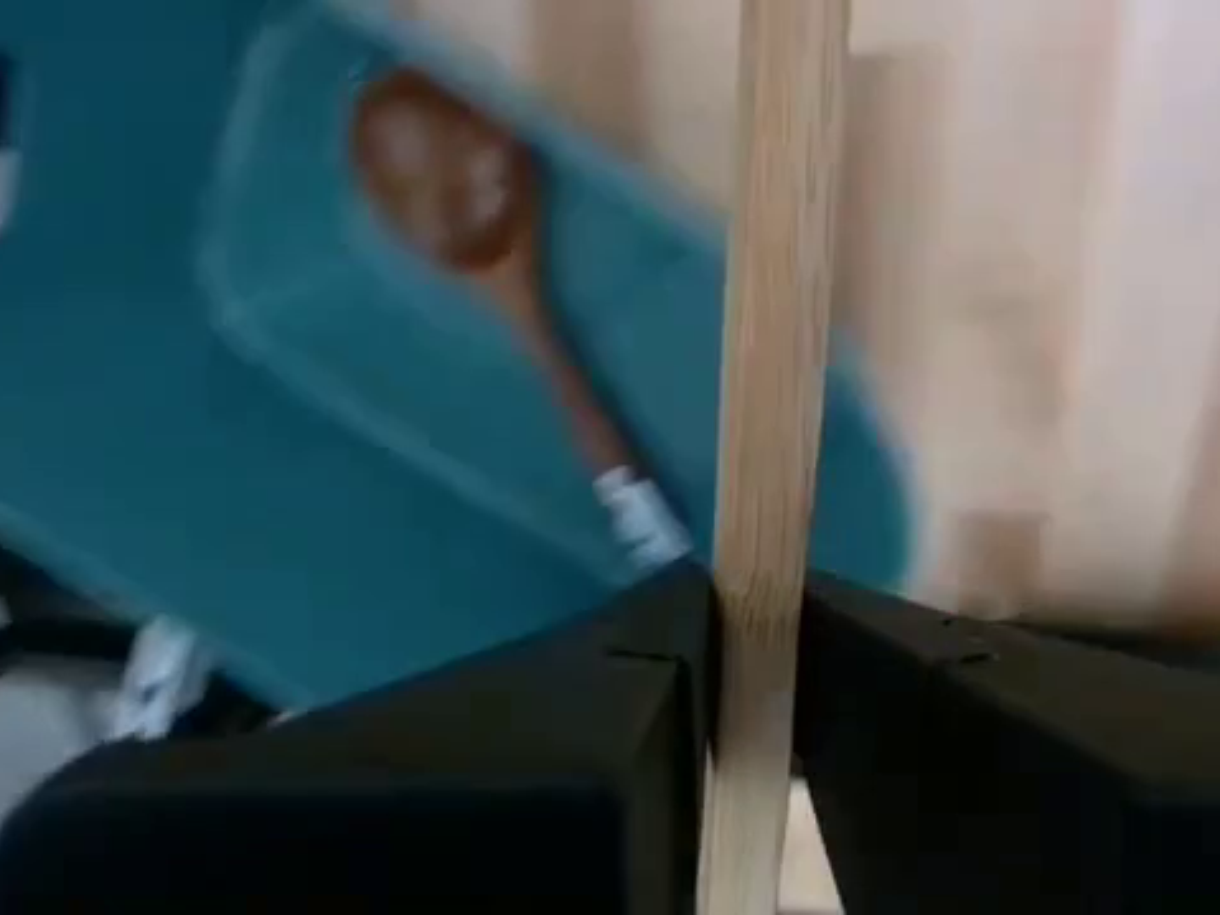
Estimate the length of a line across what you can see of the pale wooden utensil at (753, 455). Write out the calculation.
Actual size ≈ 1.1 cm
Endpoints: (718, 454), (817, 459)
Size in pixels = √((817 − 718)² + (459 − 454)²) = 99 px
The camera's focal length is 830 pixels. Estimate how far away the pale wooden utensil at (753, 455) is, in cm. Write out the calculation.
Depth = focal length × actual size / size in pixels = 830 × 1.1 / 99 = 9.2 cm
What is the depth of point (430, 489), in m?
0.34
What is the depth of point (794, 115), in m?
0.08
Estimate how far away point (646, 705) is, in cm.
5.1
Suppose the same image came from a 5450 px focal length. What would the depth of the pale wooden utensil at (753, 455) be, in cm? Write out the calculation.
Depth = focal length × actual size / size in pixels = 5450 × 1.1 / 99 = 60.6 cm
